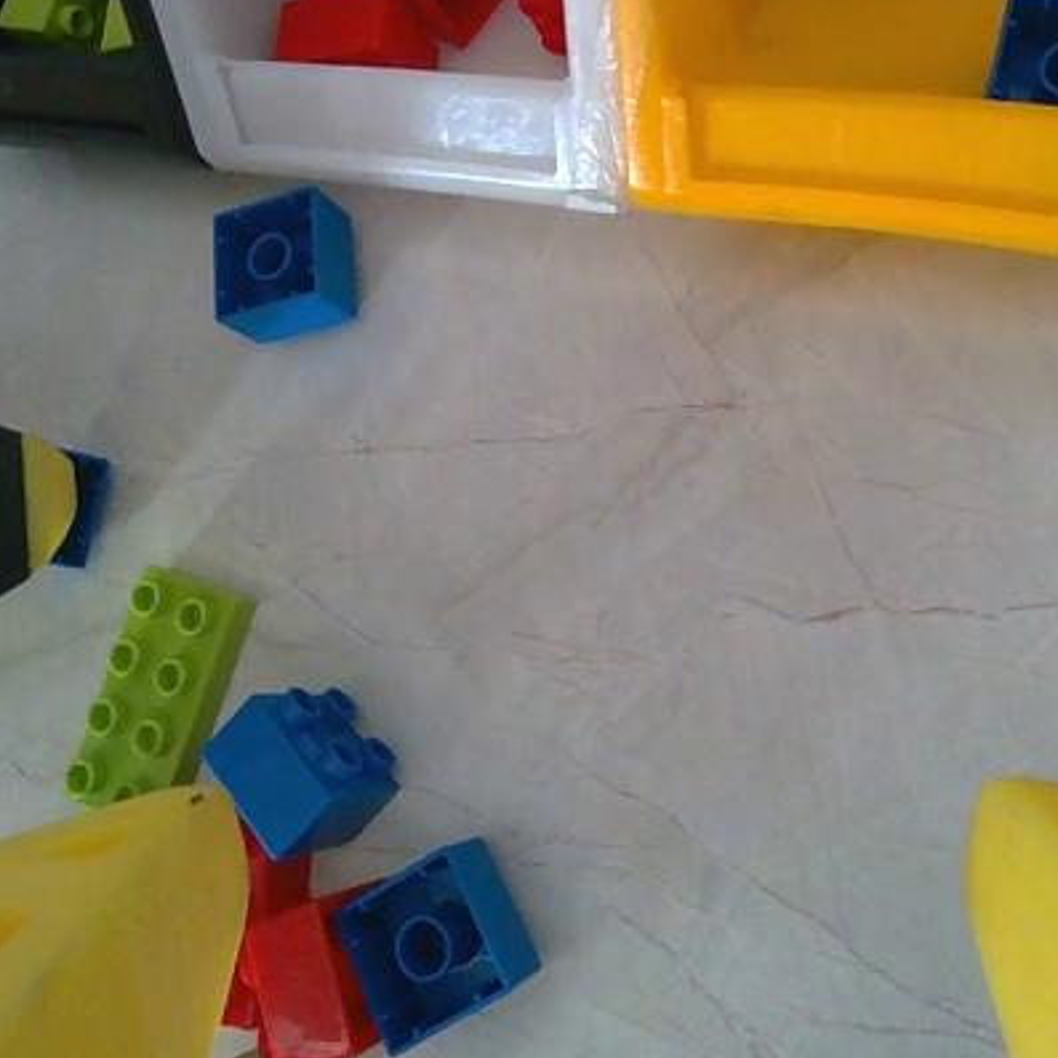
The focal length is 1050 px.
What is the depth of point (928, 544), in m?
0.23
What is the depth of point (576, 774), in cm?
24.0
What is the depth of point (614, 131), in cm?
22.3
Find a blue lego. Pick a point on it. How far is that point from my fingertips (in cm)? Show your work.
Where the fingertips would meet: at (601, 838), depth ≈ 9.3 cm
Blue lego: at (441, 944), depth ≈ 22.5 cm
Ahead = object depth − fingertip depth = 22.5 − 9.3 = 13.2 cm
Right of the fingertips ≈ -3.3 cm
Down from the fingertips ≈ 7.3 cm
Total distance = √(ahead² + right² + down²) = √(13.2² + (-3.3)² + 7.3²) = 15.4 cm
